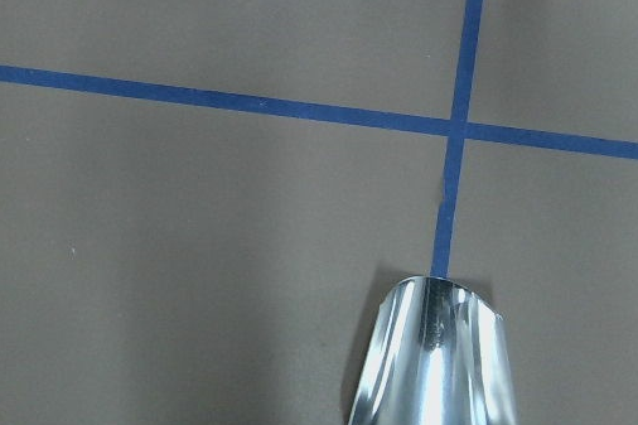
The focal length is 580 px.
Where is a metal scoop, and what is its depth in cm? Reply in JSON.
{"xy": [434, 377], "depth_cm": 33.0}
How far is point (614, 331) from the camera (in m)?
0.347
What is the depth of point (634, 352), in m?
0.347
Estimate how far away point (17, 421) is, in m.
0.353
